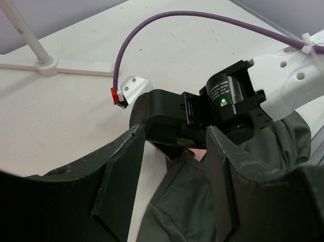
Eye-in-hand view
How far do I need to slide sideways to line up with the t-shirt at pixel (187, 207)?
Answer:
0.014 m to the right
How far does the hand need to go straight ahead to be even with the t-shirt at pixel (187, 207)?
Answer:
approximately 0.038 m
